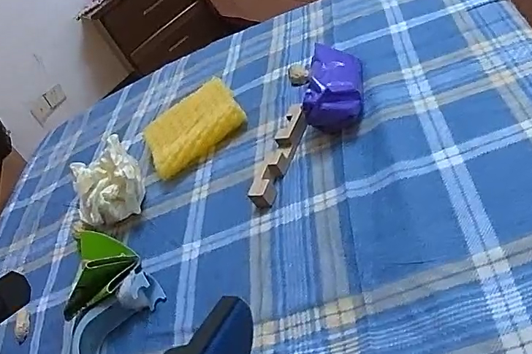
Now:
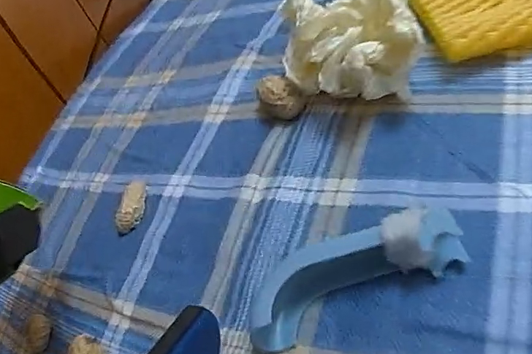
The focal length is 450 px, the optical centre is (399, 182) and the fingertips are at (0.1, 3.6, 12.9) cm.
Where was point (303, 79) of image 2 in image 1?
[88, 219]
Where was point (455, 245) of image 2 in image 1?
[158, 289]
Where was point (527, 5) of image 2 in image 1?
[204, 123]
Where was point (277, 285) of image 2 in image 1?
[79, 334]
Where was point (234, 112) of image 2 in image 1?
[67, 250]
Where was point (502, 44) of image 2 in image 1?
[190, 157]
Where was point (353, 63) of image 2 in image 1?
[100, 202]
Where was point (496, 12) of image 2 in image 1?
[187, 136]
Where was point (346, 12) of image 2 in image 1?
[97, 171]
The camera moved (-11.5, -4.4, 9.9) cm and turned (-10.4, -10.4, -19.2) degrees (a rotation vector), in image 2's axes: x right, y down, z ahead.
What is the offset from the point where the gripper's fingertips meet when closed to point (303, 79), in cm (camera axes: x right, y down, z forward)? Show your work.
Same point in image 1: (88, 219)
Lens distortion: too large to triangulate
Depth: about 19.2 cm
Right of the camera = (x - centre x) * depth / focal length = (303 - 399) * 19.2 / 450 = -4.1 cm
Down from the camera = (y - centre y) * depth / focal length = (79 - 182) * 19.2 / 450 = -4.4 cm
Offset = (right, down, depth) - fingertips = (-4.1, -4.4, 19.2) - (0.1, 3.6, 12.9) = (-4.2, -8.0, 6.3) cm
Between the fingers? no
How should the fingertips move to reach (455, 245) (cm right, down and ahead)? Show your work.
Same point in image 1: (158, 289)
Lens distortion: too large to triangulate
Depth: about 14.2 cm
Right of the camera = (x - centre x) * depth / focal length = (455 - 399) * 14.2 / 450 = 1.8 cm
Down from the camera = (y - centre y) * depth / focal length = (245 - 182) * 14.2 / 450 = 2.0 cm
Offset = (right, down, depth) - fingertips = (1.8, 2.0, 14.2) - (0.1, 3.6, 12.9) = (1.7, -1.6, 1.3) cm
Between the fingers? no
